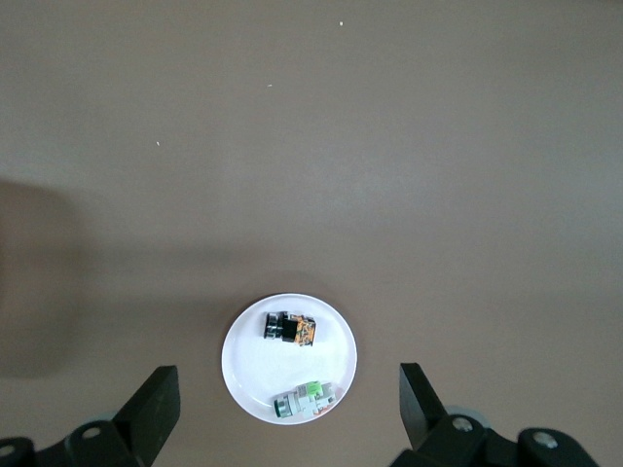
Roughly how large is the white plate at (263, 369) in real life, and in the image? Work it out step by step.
Actual size ≈ 18.5 cm
Opposite edges: (222, 359), (356, 359)
Size in the image = 356 − 222 = 134 px
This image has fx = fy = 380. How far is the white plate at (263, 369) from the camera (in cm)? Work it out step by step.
Depth = focal length × actual size / size in the image = 380 × 18.5 / 134 = 52.5 cm
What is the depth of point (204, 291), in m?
0.51
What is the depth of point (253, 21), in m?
0.50
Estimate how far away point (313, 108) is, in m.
0.51
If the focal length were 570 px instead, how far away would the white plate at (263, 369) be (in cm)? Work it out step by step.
Depth = focal length × actual size / size in the image = 570 × 18.5 / 134 = 78.7 cm
